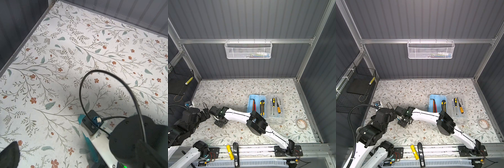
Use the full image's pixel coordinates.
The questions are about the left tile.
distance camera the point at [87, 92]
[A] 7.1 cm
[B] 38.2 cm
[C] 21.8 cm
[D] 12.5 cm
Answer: B
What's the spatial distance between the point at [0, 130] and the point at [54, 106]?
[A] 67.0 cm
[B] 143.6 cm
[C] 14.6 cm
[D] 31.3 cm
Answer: C
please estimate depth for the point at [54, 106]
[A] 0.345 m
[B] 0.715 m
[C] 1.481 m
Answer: A
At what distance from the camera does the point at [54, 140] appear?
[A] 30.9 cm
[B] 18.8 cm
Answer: A
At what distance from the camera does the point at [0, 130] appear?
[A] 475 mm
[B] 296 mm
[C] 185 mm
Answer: B
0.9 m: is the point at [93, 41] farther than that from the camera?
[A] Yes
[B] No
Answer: B
